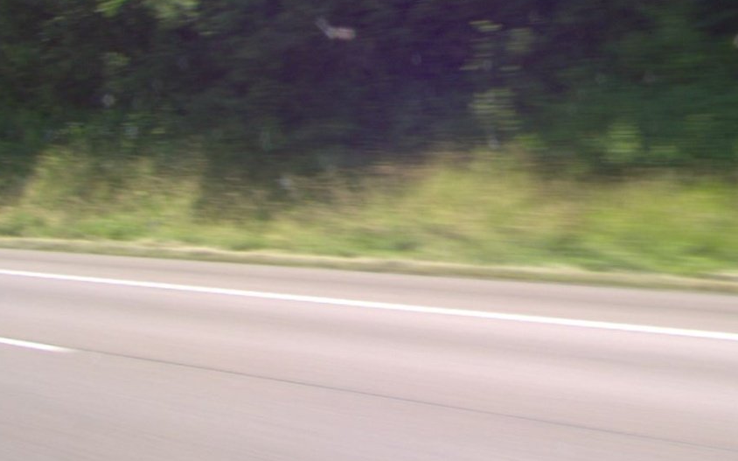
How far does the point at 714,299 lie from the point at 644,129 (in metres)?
7.85

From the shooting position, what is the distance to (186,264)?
1606 centimetres

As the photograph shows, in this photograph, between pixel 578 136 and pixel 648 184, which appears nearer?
pixel 648 184

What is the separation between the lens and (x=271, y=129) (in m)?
24.0

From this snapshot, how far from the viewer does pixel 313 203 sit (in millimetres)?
20937

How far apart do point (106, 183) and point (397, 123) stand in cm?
914

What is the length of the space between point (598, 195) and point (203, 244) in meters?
8.96

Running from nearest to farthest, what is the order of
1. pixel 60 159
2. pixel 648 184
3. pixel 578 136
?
pixel 648 184 → pixel 578 136 → pixel 60 159

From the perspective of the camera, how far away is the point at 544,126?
20.1 metres

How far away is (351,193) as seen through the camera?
67.8 ft

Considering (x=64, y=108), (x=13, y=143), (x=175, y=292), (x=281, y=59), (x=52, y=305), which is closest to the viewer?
(x=52, y=305)

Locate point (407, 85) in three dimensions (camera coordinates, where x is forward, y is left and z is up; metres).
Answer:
(23.23, -1.06, 3.81)

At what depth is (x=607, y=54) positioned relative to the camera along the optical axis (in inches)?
836

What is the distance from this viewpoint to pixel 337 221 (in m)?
19.7

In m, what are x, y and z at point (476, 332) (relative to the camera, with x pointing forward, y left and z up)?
(8.64, -1.09, -0.98)

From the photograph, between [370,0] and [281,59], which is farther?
[281,59]

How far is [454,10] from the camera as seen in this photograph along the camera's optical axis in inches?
897

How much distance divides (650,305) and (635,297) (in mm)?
747

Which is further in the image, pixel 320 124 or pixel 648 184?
pixel 320 124

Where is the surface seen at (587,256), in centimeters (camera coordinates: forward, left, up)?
(1541, -397, -46)

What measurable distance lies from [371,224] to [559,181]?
4.16m

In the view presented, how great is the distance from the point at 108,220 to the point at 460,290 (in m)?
13.9

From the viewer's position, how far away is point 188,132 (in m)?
27.0
